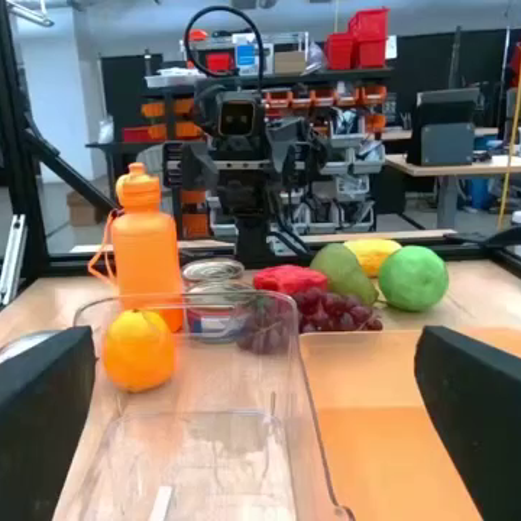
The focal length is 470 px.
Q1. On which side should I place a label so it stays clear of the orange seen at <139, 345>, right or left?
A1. right

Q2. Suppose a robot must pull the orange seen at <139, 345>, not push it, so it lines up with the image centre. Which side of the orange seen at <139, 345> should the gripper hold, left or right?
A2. right

